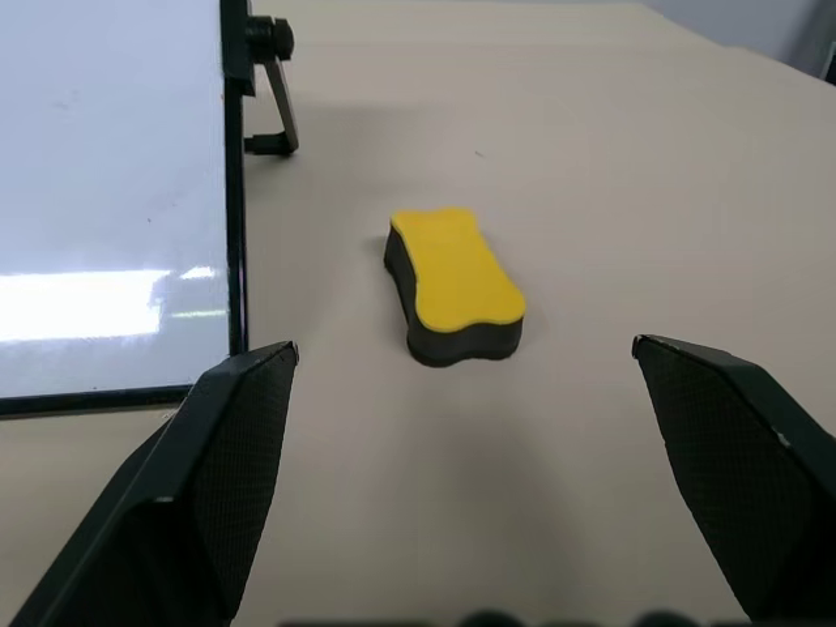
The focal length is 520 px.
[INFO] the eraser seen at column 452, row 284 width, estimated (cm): 3.8
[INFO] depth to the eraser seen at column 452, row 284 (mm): 173
